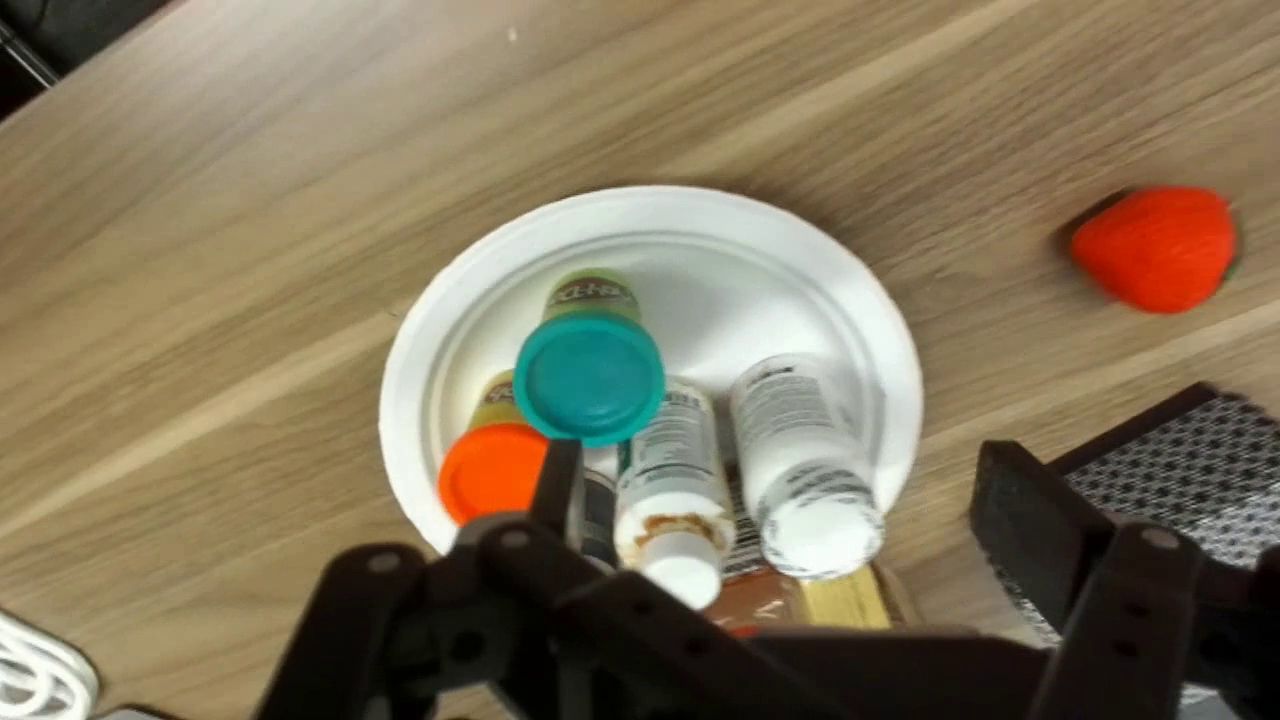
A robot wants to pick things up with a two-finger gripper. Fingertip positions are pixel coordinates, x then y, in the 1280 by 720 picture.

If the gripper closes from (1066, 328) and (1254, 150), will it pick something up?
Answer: Yes

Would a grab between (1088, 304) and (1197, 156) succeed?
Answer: Yes

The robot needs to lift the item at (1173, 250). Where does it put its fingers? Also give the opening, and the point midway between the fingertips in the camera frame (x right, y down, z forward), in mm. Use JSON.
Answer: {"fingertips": [[1073, 306], [1214, 154]], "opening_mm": 65, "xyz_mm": [178, -46, 263]}

